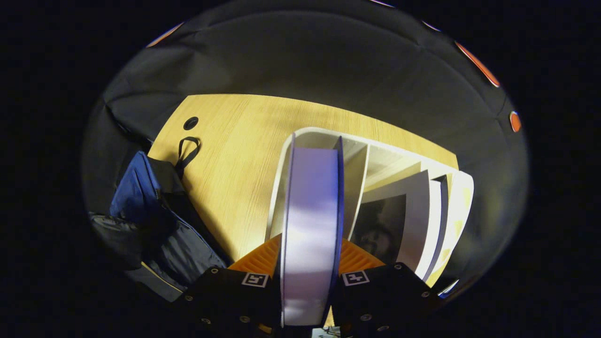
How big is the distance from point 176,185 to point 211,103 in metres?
0.299

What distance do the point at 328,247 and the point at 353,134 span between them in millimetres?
335

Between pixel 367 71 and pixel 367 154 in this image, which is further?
pixel 367 71

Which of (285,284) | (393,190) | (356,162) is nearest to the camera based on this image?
(285,284)

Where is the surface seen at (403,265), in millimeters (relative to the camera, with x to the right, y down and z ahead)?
(65, 67, 62)

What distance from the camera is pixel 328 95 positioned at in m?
0.319

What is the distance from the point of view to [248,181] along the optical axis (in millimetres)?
298

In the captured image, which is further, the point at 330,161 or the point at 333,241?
the point at 330,161

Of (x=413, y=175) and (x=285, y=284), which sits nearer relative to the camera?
(x=285, y=284)

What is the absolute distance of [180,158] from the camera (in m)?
0.290

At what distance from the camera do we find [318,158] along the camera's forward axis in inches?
4.75

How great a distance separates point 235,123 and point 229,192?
197 millimetres

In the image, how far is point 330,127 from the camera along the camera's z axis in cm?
35.8

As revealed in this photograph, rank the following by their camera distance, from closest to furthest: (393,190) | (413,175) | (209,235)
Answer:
(413,175)
(393,190)
(209,235)

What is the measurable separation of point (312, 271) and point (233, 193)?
0.253 m

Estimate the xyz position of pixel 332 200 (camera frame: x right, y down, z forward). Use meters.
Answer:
(0.023, 0.023, 0.108)

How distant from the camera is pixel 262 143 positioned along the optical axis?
328 mm

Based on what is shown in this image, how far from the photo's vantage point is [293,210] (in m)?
0.105

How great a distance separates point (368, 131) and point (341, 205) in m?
0.339

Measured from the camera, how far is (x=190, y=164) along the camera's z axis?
0.295 metres

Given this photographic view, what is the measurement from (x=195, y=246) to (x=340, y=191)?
309 millimetres

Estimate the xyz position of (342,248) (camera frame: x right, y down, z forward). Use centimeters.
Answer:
(3.4, 7.1, 10.7)

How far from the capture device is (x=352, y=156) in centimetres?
16.8
